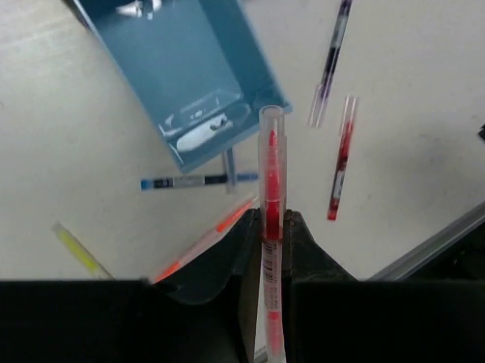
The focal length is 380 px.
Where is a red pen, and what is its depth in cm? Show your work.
Location: (351, 103)
Edges: (333, 219), (352, 97)
Span in the image = √((352 − 333)² + (219 − 97)²) = 123 px
Physical span ≈ 13.9 cm
Distance from the camera = focal length × physical span / span in the image = 380 × 13.9 / 123 = 42.9 cm
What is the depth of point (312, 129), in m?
0.404
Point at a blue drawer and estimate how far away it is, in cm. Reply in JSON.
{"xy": [166, 14], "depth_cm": 24.6}
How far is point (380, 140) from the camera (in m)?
0.443
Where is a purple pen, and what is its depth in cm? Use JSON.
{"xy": [317, 113], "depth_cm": 40.1}
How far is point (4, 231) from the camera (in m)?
0.315
